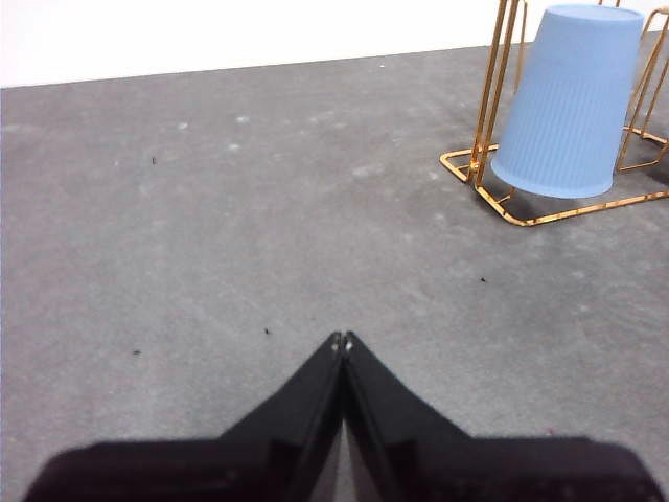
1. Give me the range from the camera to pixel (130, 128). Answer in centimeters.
50.9 cm.
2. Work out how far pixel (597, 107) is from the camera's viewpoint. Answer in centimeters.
28.7 cm.
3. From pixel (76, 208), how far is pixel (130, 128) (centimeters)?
16.0 cm.
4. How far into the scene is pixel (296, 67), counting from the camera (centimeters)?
68.0 cm.
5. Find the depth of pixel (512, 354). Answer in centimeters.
26.8 cm.
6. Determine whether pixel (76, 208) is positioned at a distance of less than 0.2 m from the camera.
No.
